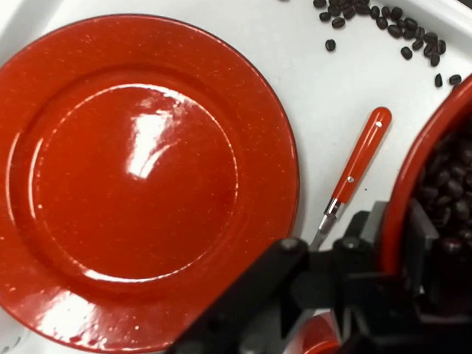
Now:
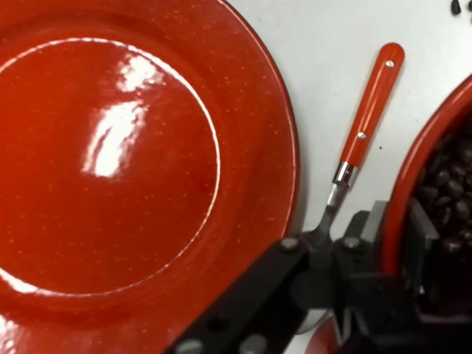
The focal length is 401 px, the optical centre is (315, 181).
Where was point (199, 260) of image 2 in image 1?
[214, 262]
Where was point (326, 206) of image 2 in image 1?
[318, 230]
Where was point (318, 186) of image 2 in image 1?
[312, 216]
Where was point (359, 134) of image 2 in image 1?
[349, 178]
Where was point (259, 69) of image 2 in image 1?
[274, 121]
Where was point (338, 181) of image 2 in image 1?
[328, 213]
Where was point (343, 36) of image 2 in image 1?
[345, 97]
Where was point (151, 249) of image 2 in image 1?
[179, 250]
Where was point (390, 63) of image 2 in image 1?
[379, 123]
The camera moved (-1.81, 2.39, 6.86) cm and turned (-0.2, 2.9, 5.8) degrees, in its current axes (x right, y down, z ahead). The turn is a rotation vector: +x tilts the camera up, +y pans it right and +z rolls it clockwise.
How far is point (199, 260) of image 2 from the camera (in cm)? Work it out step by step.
In image 1: (214, 262)
Lens distortion: small
With the camera's turn undone = (214, 262) rotated by (0.2, -2.9, -5.8) degrees = (201, 273)
Disparity in y = 273 − 260 = 13 px
Pixels from centre = 273 − 181 = 92 px
Depth = (focal length × move down − pixels from centre × move ahead) ÷ disparity = (401 × 2.39 − 92 × 6.86) ÷ 13 = (958.39 − 631.12) ÷ 13 = 327.27 ÷ 13 = 25.2 cm
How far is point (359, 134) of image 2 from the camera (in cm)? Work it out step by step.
In image 1: (349, 178)
Lens distortion: small
With the camera's turn undone = (349, 178) rotated by (0.2, -2.9, -5.8) degrees = (328, 174)
Disparity in y = 174 − 134 = 40 px
Pixels from centre = 174 − 181 = -7 px
Depth = (focal length × move down − pixels from centre × move ahead) ÷ disparity = (401 × 2.39 − (-7) × 6.86) ÷ 40 = (958.39 − (-48.02)) ÷ 40 = 1006.41 ÷ 40 = 25.2 cm
